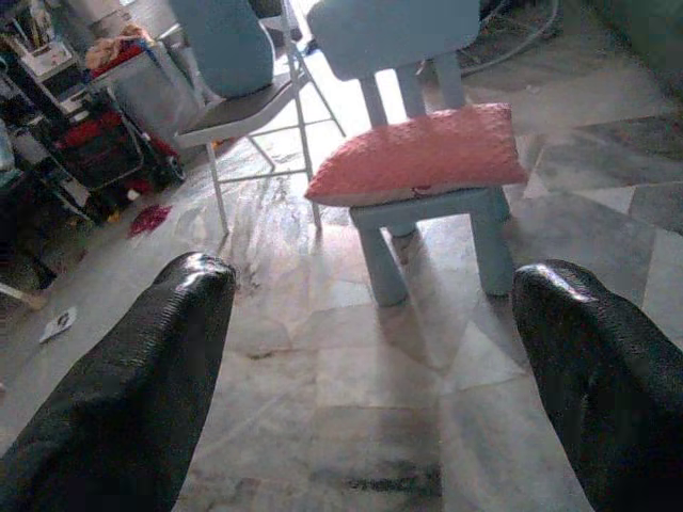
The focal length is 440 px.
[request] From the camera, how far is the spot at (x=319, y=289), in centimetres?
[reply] 120.2 centimetres
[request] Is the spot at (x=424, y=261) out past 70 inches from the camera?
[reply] No
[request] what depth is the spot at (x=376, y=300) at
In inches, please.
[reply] 42.8 inches
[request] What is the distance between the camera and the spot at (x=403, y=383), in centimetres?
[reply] 91.2 centimetres
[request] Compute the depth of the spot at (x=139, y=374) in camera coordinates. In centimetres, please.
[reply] 6.1 centimetres
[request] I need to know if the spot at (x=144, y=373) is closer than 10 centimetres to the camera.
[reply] Yes
